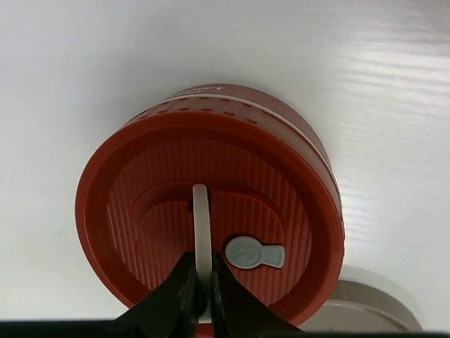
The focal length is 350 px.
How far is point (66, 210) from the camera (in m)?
0.23
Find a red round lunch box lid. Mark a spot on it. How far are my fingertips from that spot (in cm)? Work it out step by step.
Where the fingertips would meet: pixel (203, 261), depth ~ 14.9 cm
Red round lunch box lid: pixel (229, 138), depth ~ 12.2 cm
Ahead = object depth - fingertip depth = 12.2 - 14.9 = -2.7 cm
Right of the fingertips ~ 0.9 cm
Down from the fingertips ~ -4.6 cm
Distance = sqrt(ahead**2 + right**2 + down**2) = sqrt((-2.7)**2 + 0.9**2 + (-4.6)**2) = 5.4 cm
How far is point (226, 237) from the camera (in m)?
0.14
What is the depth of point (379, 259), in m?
0.20
